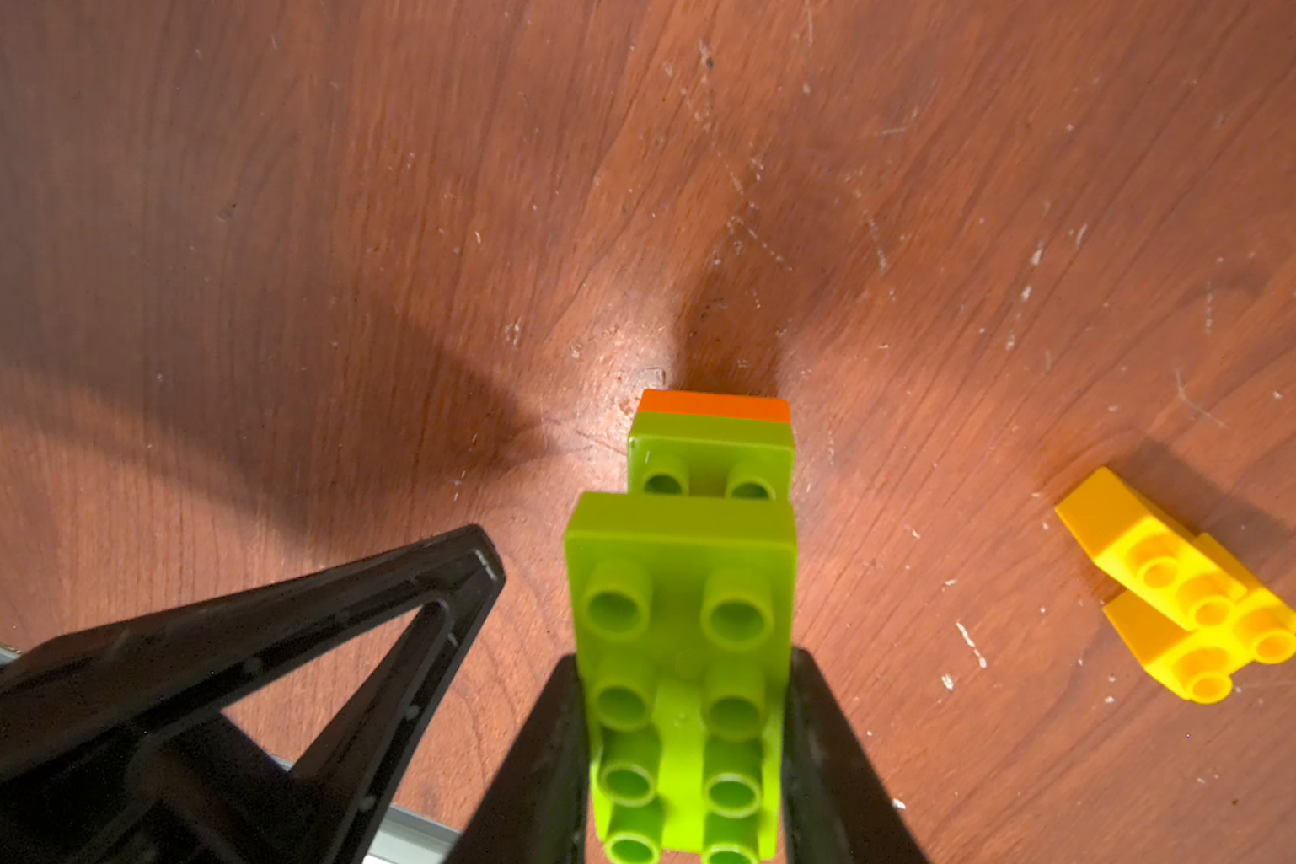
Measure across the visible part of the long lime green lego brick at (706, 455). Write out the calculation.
True size ≈ 3.0 cm
Opposite edges: (629, 451), (793, 460)
Apparent size = √((793 − 629)² + (460 − 451)²) = 164 px
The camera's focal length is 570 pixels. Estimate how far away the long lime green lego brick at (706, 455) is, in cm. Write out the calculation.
Distance from the camera = focal length × true size / apparent size = 570 × 3.0 / 164 = 10.4 cm
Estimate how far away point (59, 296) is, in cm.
15.1
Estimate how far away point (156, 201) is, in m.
0.139
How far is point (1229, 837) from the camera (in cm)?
18.6
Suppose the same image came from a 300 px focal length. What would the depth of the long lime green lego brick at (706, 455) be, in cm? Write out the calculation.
Distance from the camera = focal length × true size / apparent size = 300 × 3.0 / 164 = 5.5 cm
